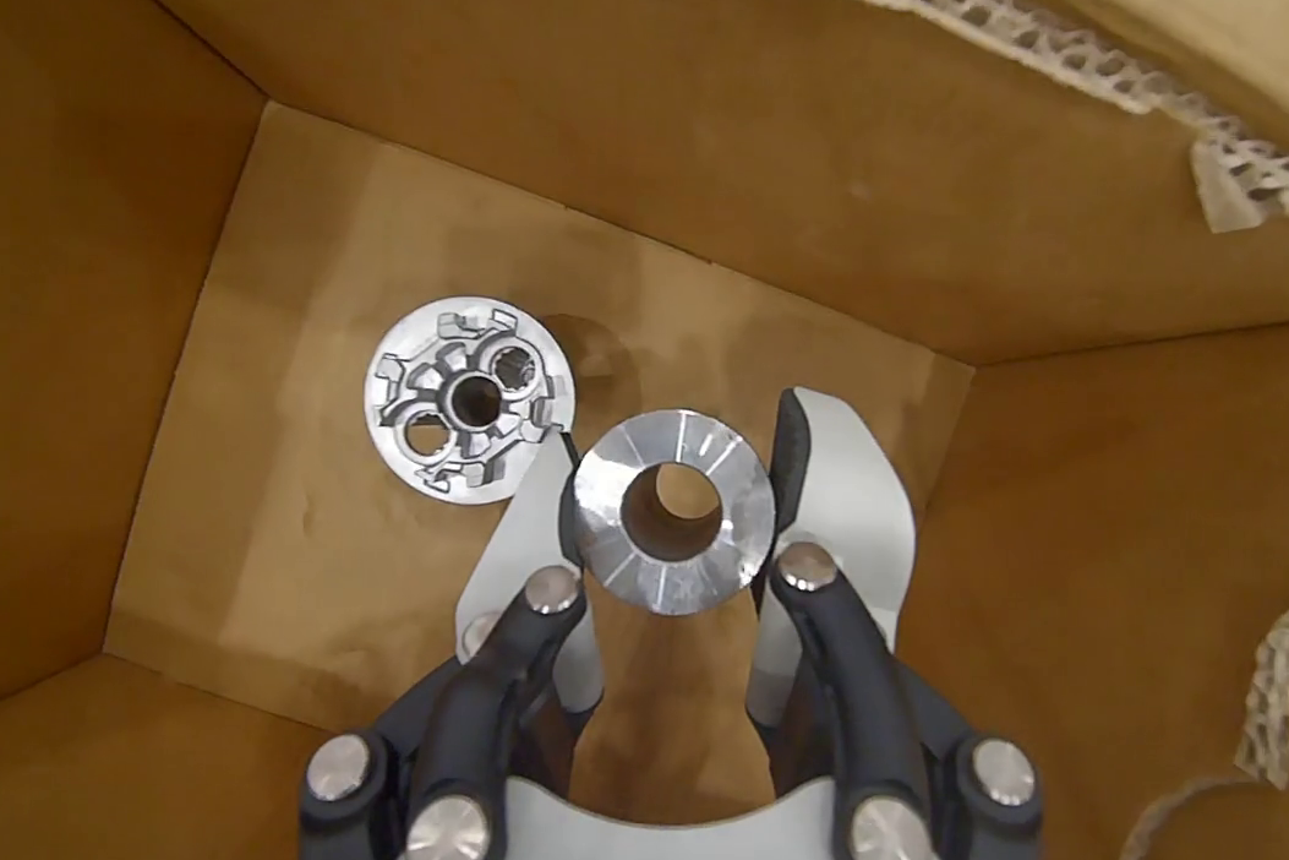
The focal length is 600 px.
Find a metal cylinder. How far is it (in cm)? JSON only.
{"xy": [668, 561], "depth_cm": 10.2}
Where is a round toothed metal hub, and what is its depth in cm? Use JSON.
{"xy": [467, 382], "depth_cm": 17.1}
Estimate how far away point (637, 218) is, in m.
0.206
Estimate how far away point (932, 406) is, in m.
0.241
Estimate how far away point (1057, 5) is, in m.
0.072
